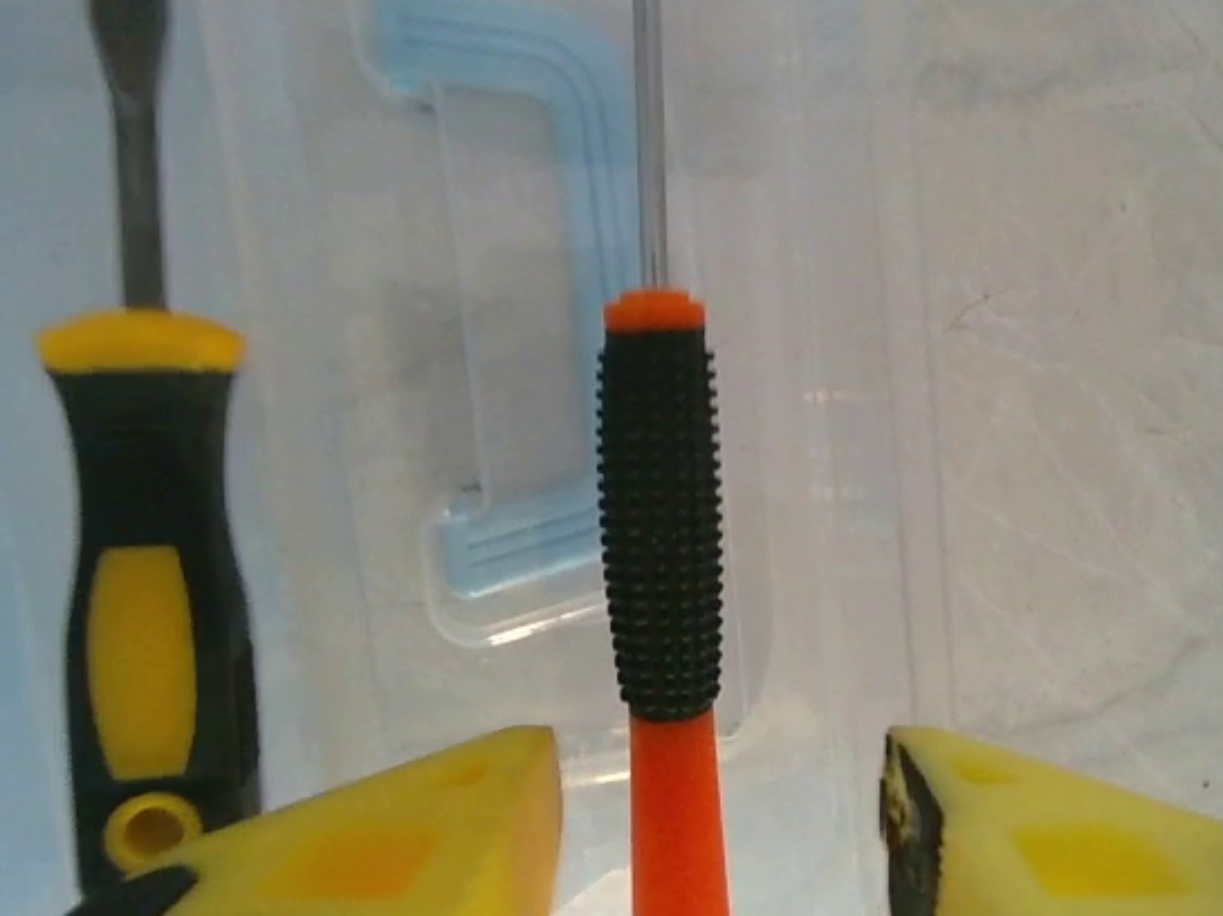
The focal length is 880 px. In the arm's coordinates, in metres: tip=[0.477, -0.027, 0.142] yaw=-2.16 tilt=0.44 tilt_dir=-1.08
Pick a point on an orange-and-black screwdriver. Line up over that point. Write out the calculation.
Orange-and-black screwdriver: at (663, 551)
Spot straight below the gripper: (717, 765)
Error right in the picture ~ -0.005 m
Error up in the picture ~ 0.023 m
Picture right, in the arm's axes = (cos(yaw), sin(yaw)) = (cos(-2.16), sin(-2.16)) = (-0.556, -0.831)
Picture up, in the arm's axes = (-sin(yaw), cos(yaw)) = (0.831, -0.556)
Move = error right * picture right + error up * picture up = -0.005 * (-0.556, -0.831) + 0.023 * (0.831, -0.556) = (0.022, -0.009) m
Goal = tip + move = (0.477, -0.027) + (0.022, -0.009) = (0.499, -0.036) m
Length of the move = sqrt(0.022**2 + (-0.009)**2) = 0.024 m
Lined up to begin with (within 0.02 m)? 0.024 >= 0.02, so no
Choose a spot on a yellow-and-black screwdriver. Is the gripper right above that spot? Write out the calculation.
Yellow-and-black screwdriver: at (138, 571)
Spot straight below the gripper: (717, 765)
Error right in the picture ~ -0.057 m
Error up in the picture ~ 0.024 m
Picture right, in the arm's axes = (cos(yaw), sin(yaw)) = (cos(-2.16), sin(-2.16)) = (-0.556, -0.831)
Picture up, in the arm's axes = (-sin(yaw), cos(yaw)) = (0.831, -0.556)
Move = error right * picture right + error up * picture up = -0.057 * (-0.556, -0.831) + 0.024 * (0.831, -0.556) = (0.052, 0.034) m
Goal = tip + move = (0.477, -0.027) + (0.052, 0.034) = (0.529, 0.007) m
Length of the move = sqrt(0.052**2 + 0.034**2) = 0.062 m
Lined up (within 0.02 m)? 0.062 >= 0.02, so no
